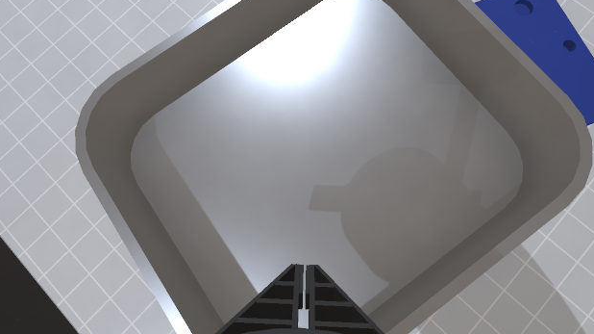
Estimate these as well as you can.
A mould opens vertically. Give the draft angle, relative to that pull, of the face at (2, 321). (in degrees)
0°.
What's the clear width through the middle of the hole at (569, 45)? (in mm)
11 millimetres.
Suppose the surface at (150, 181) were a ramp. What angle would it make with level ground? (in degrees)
0°.
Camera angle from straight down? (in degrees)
13°.
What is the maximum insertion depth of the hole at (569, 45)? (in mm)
9 millimetres.
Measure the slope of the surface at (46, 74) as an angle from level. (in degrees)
0°.
